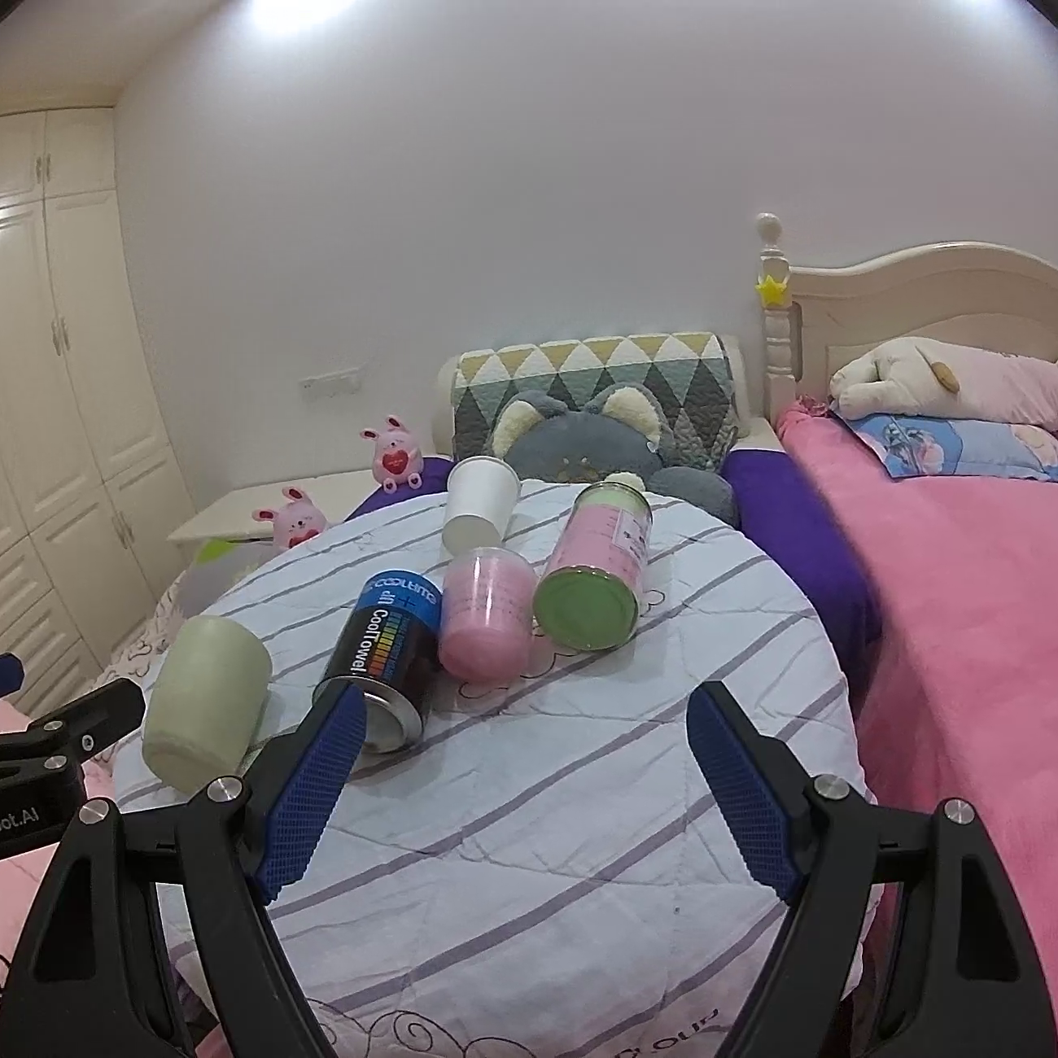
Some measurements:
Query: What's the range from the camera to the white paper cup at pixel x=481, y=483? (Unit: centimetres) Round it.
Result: 46 cm
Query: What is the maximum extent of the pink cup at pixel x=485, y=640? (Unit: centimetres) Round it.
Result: 9 cm
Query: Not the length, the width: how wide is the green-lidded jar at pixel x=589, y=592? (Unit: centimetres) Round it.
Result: 6 cm
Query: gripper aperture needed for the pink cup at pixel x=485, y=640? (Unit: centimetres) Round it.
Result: 6 cm
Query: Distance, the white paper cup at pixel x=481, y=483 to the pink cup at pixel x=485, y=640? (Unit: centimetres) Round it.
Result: 21 cm
